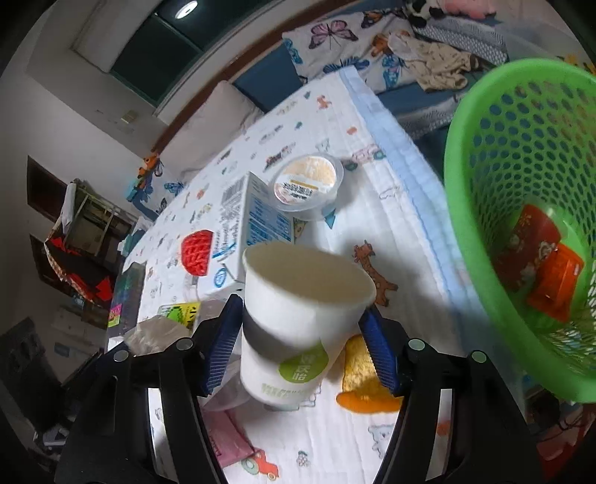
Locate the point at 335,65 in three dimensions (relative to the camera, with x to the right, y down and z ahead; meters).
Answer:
(0.150, -0.744, 0.758)

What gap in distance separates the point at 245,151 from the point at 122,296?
476mm

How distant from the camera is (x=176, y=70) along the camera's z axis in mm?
1347

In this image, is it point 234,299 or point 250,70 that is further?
point 250,70

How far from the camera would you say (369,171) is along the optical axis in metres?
0.20

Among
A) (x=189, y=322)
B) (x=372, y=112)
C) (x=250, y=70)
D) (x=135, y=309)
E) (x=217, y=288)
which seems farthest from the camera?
(x=250, y=70)

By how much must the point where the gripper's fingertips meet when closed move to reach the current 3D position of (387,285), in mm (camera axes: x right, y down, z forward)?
(58, -6, 18)

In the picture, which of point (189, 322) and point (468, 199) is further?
point (189, 322)

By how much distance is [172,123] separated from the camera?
4.235 feet

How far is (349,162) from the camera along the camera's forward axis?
221mm

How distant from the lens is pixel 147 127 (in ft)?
4.68

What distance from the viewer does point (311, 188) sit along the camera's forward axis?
0.638ft

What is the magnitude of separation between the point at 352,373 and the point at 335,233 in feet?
0.37

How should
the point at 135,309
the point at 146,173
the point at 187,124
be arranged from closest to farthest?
1. the point at 135,309
2. the point at 187,124
3. the point at 146,173

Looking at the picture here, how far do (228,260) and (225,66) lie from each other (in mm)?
1604

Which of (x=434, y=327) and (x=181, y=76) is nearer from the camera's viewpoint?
(x=434, y=327)

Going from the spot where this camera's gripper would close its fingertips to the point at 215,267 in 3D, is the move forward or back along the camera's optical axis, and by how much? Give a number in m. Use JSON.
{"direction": "forward", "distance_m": 0.037}

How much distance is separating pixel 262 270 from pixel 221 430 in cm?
17.6

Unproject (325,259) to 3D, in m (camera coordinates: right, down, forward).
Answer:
(0.014, 0.011, 0.127)

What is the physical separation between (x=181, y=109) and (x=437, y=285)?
2152 mm

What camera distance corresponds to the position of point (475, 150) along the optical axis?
13.9cm

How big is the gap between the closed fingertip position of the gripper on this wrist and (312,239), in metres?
0.09

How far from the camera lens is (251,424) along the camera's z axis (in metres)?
0.15

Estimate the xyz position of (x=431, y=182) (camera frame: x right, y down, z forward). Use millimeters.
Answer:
(103, -46, 155)

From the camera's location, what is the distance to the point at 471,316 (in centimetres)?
10.2

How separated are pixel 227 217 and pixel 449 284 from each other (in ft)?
0.57

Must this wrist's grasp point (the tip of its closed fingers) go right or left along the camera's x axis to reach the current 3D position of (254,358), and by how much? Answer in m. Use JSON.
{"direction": "left", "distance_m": 0.024}
